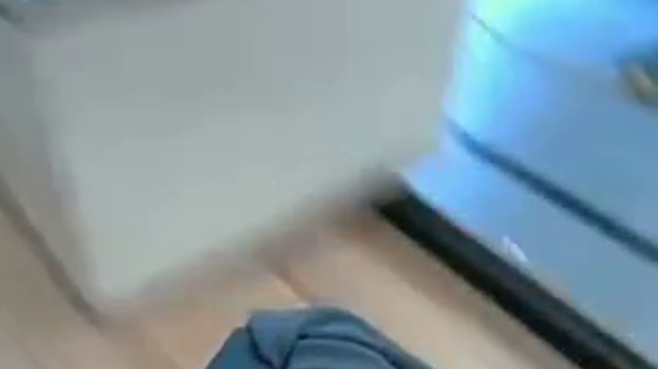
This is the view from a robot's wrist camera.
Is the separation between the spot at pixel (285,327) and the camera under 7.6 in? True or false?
True.

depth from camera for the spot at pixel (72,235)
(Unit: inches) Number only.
15.2

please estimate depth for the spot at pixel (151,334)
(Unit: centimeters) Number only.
41.5

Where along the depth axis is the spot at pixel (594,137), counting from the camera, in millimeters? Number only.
2733

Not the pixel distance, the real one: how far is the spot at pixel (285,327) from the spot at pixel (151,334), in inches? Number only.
13.1

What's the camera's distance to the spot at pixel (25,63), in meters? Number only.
0.315

